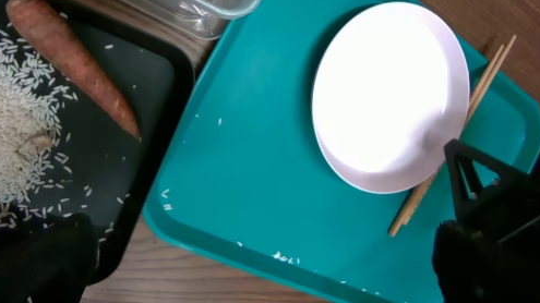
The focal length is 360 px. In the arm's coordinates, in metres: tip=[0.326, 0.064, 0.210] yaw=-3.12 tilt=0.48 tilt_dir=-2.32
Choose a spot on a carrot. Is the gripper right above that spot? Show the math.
Carrot: at (40, 25)
Spot straight below the gripper: (179, 120)
Offset right in the picture ≈ -0.091 m
Offset up in the picture ≈ 0.070 m
Picture right, in the arm's axes = (cos(yaw), sin(yaw)) = (cos(-3.12), sin(-3.12)) = (-1.000, -0.022)
Picture up, in the arm's axes = (-sin(yaw), cos(yaw)) = (0.022, -1.000)
Move = offset right × picture right + offset up × picture up = -0.091 × (-1.000, -0.022) + 0.070 × (0.022, -1.000) = (0.093, -0.068) m
Target = tip + move = (0.326, 0.064) + (0.093, -0.068) = (0.419, -0.004) m
Distance to move = √(0.093² + (-0.068)²) = 0.115 m
Lined up (within 0.02 m)? 0.115 ≥ 0.02, so no
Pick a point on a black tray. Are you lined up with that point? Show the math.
Black tray: at (145, 62)
Spot straight below the gripper: (179, 120)
Offset right in the picture ≈ -0.025 m
Offset up in the picture ≈ 0.047 m
Picture right, in the arm's axes = (cos(yaw), sin(yaw)) = (cos(-3.12), sin(-3.12)) = (-1.000, -0.022)
Picture up, in the arm's axes = (-sin(yaw), cos(yaw)) = (0.022, -1.000)
Move = offset right × picture right + offset up × picture up = -0.025 × (-1.000, -0.022) + 0.047 × (0.022, -1.000) = (0.026, -0.046) m
Target = tip + move = (0.326, 0.064) + (0.026, -0.046) = (0.352, 0.018) m
Distance to move = √(0.026² + (-0.046)²) = 0.053 m
Lined up (within 0.02 m)? 0.053 ≥ 0.02, so no
